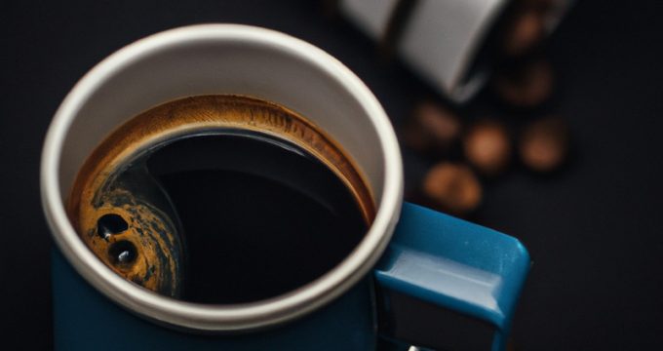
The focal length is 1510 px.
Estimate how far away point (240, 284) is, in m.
0.31
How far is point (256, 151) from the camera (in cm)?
33.4
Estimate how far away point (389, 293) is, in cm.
29.0
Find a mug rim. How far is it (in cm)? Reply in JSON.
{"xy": [230, 311], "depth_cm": 26.8}
